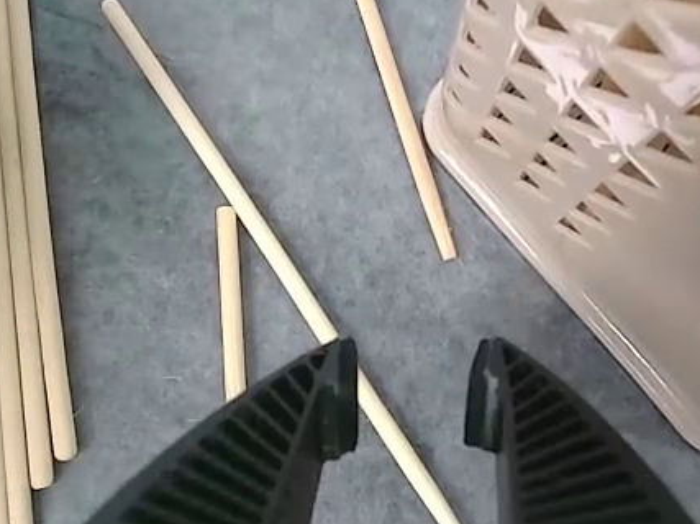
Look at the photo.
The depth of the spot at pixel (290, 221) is 22.6 cm.
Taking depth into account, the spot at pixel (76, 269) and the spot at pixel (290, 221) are 6.3 cm apart.
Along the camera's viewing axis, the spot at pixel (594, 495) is 9.1 cm out.
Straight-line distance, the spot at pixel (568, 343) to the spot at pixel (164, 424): 11.9 cm.
